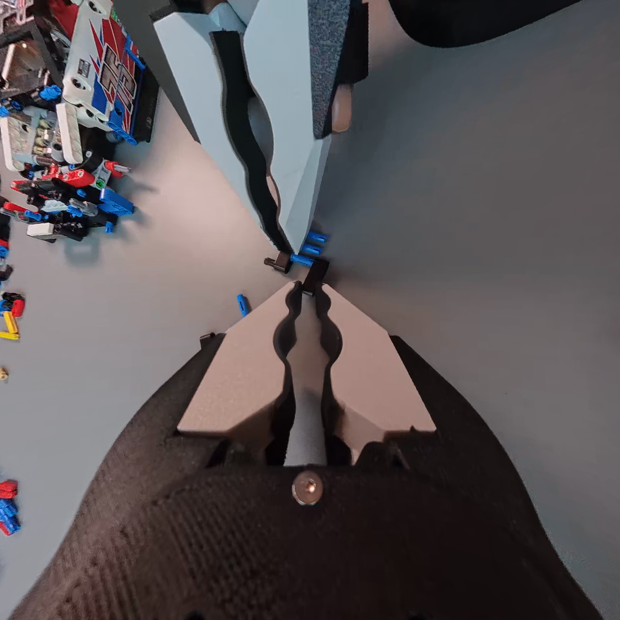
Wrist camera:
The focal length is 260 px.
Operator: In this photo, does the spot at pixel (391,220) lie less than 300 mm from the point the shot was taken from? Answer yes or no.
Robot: yes
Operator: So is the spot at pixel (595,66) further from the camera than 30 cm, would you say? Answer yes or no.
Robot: no
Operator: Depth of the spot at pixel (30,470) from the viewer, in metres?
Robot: 0.201
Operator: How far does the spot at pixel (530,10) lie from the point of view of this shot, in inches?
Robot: 5.5
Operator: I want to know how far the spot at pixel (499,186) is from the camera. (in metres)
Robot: 0.137
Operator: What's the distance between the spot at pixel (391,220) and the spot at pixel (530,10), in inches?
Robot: 5.1
